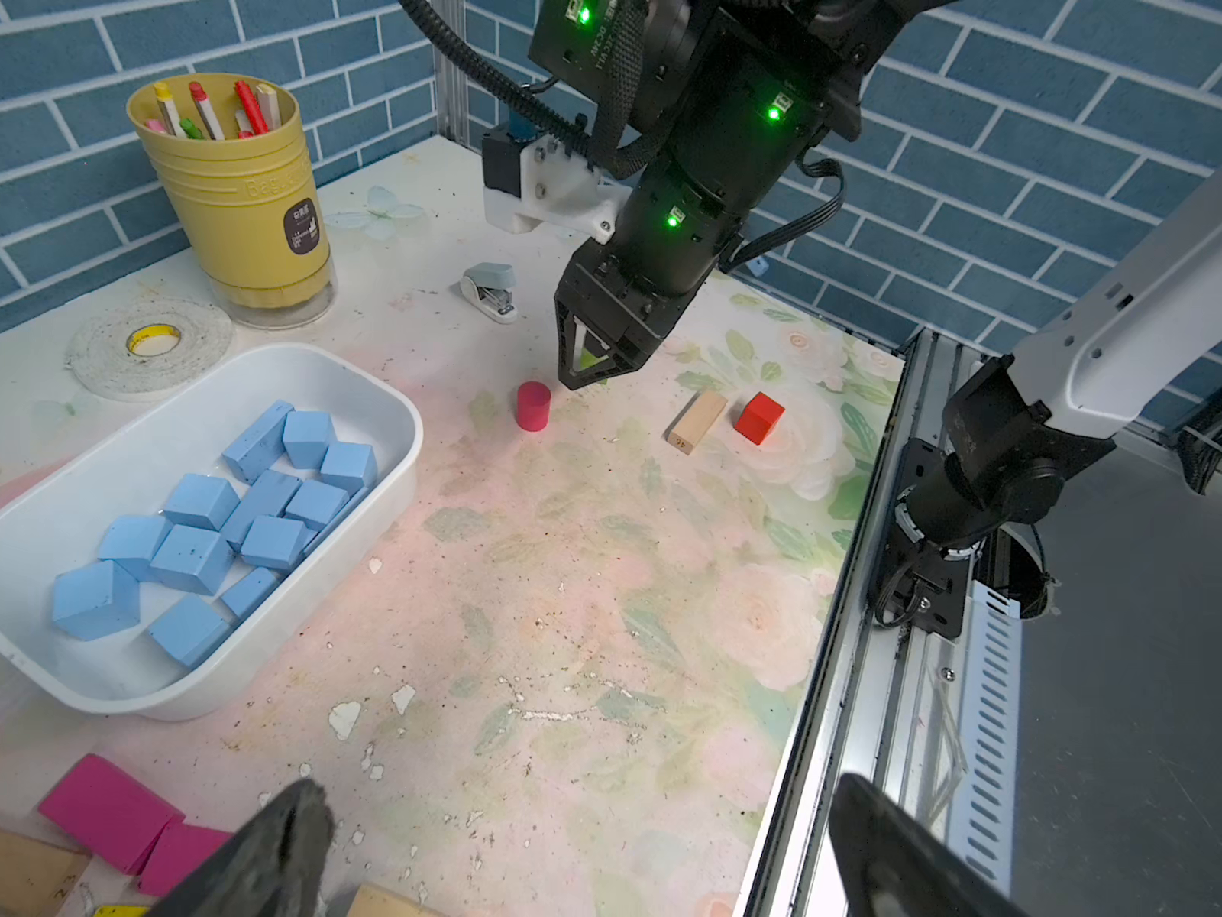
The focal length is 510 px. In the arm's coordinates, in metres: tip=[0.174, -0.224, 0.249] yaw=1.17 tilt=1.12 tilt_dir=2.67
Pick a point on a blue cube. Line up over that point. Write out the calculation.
Blue cube: at (95, 594)
Where the gripper would land: (514, 862)
Error right in the picture ≈ -0.255 m
Error up in the picture ≈ 0.120 m
Picture right, in the arm's axes = (cos(yaw), sin(yaw)) = (cos(1.17), sin(1.17)) = (0.390, 0.921)
Picture up, in the arm's axes = (-sin(yaw), cos(yaw)) = (-0.921, 0.390)
Move = error right * picture right + error up * picture up = -0.255 * (0.390, 0.921) + 0.120 * (-0.921, 0.390) = (-0.210, -0.188) m
Target = tip + move = (0.174, -0.224) + (-0.210, -0.188) = (-0.036, -0.412) m
Length of the move = sqrt((-0.210)^2 + (-0.188)^2) = 0.282 m
Lined up to begin with (within 0.02 m)? 0.282 >= 0.02, so no
